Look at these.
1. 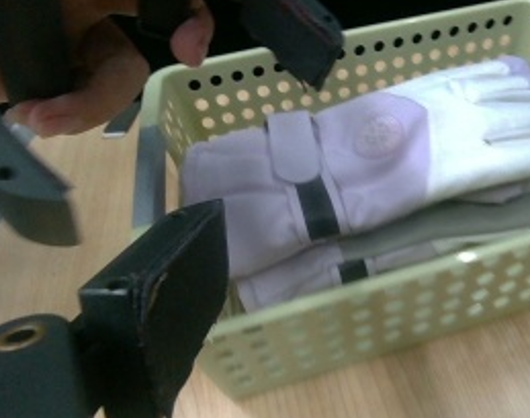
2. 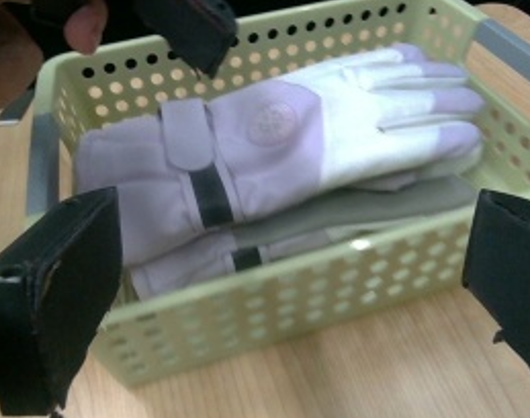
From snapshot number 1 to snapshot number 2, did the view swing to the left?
no
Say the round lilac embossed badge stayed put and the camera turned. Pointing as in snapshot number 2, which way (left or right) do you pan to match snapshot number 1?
left
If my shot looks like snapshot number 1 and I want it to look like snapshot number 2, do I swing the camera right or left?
right
